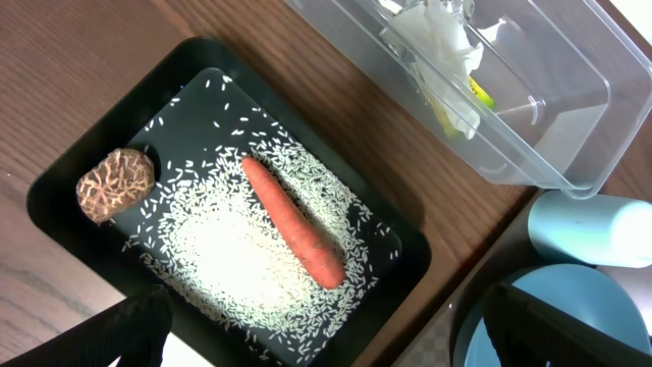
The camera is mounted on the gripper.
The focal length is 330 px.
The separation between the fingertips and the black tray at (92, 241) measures 25.3 cm.
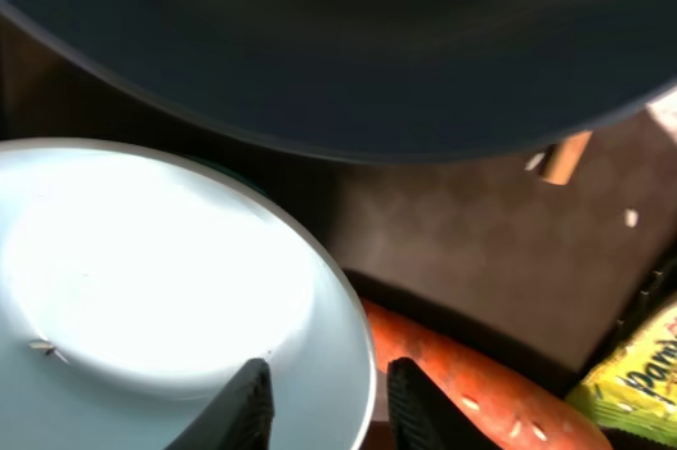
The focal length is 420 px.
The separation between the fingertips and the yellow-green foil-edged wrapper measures 15.3 cm.
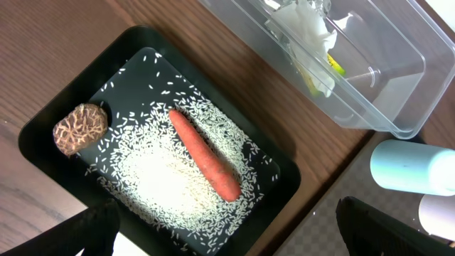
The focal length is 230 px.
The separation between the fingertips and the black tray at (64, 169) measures 25.1 cm.
